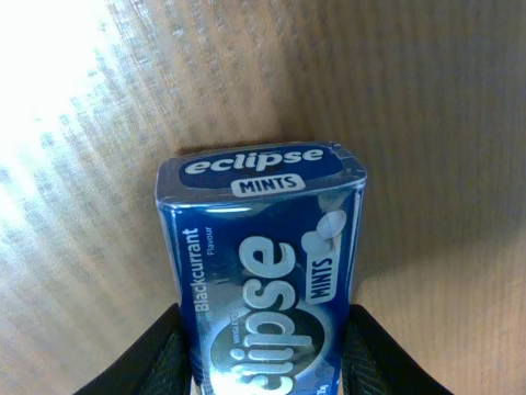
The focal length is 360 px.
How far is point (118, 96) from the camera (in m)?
0.072
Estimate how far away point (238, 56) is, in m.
0.073
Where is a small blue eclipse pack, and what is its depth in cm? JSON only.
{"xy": [260, 203], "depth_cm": 6.4}
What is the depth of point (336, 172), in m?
0.069
